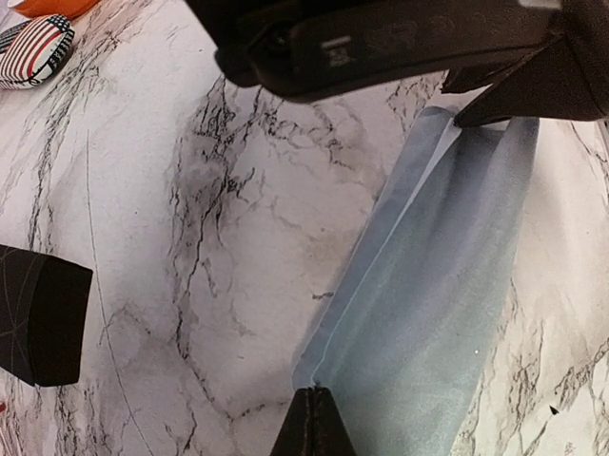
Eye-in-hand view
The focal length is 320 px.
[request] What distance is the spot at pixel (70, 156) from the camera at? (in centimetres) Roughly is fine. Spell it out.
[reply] Fifteen centimetres.
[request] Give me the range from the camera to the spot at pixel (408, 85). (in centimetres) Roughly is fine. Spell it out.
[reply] Fourteen centimetres.
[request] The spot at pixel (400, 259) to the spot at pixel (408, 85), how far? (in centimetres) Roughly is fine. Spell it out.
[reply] Nine centimetres.
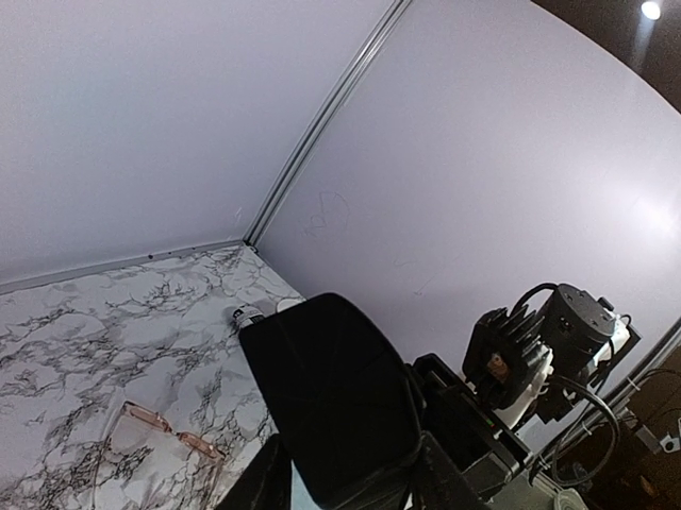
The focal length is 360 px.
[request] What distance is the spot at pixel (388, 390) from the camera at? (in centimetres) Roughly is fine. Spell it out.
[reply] Eight centimetres.
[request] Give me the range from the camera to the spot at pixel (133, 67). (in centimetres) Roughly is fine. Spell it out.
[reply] Forty centimetres.
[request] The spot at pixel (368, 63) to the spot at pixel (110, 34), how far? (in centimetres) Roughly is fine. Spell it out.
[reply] Sixty-four centimetres.
